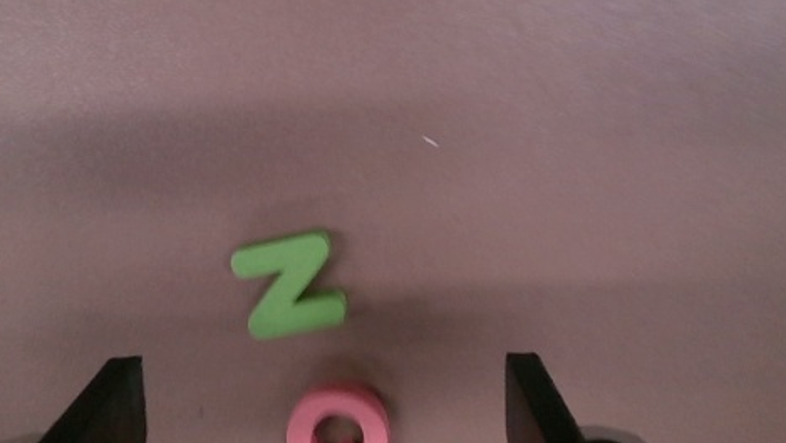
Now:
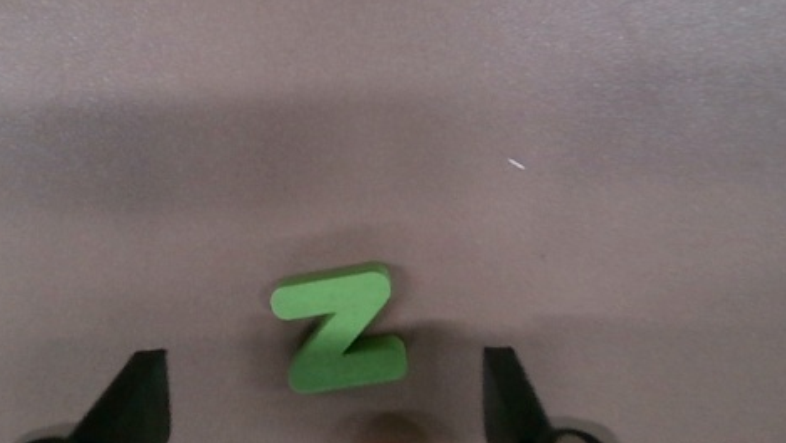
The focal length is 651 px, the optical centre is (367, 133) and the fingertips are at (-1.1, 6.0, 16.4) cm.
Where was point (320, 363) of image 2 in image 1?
[274, 313]
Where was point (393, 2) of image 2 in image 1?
[322, 11]
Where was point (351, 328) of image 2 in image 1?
[297, 283]
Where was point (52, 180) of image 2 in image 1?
[47, 170]
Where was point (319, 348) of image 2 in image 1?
[272, 300]
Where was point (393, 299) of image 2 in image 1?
[332, 259]
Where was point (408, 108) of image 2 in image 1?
[339, 98]
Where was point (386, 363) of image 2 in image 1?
[329, 311]
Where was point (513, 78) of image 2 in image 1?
[424, 70]
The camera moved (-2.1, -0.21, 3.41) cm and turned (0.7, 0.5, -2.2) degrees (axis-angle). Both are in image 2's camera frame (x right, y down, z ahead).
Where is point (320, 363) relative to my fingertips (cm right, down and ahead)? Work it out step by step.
Match in image 1: (274, 313)
Lens distortion: small
Without the rotation = (274, 313) rotated by (-0.7, -0.5, 2.2) degrees = (261, 318)
Parallax in x = 261 - 320 = -59 px
Pixels from centre = 261 - 367 = -106 px
Depth = (focal length * move right - pixels from centre * move ahead) / parallax = (651 * (-2.1) - (-106) * 3.41) / (-59) = (-1367.1 - (-361.46)) / (-59) = -1005.64 / (-59) = 17.0 cm
Right of the camera = (x - centre x) * depth / focal length = (320 - 367) * 17.0 / 651 = -1.2 cm
Down from the camera = (y - centre y) * depth / focal length = (363 - 133) * 17.0 / 651 = 6.0 cm
Offset = (right, down, depth) - fingertips = (-1.2, 6.0, 17.0) - (-1.1, 6.0, 16.4) = (-0.1, 0.0, 0.6) cm
Would the fingertips close on that exact spot? maybe
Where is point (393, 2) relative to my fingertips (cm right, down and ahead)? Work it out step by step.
Match in image 1: (322, 11)
Lens distortion: small
Without the rotation = (322, 11) rotated by (-0.7, -0.5, 2.2) degrees = (321, 17)
Parallax in x = 321 - 393 = -72 px
Pixels from centre = 321 - 367 = -46 px
Depth = (focal length * move right - pixels from centre * move ahead) / parallax = (651 * (-2.1) - (-46) * 3.41) / (-72) = (-1367.1 - (-156.86)) / (-72) = -1210.24 / (-72) = 16.8 cm
Right of the camera = (x - centre x) * depth / focal length = (393 - 367) * 16.8 / 651 = 0.7 cm
Down from the camera = (y - centre y) * depth / focal length = (2 - 133) * 16.8 / 651 = -3.4 cm
Offset = (right, down, depth) - fingertips = (0.7, -3.4, 16.8) - (-1.1, 6.0, 16.4) = (1.8, -9.4, 0.4) cm
Would the fingertips close on that exact spot? no
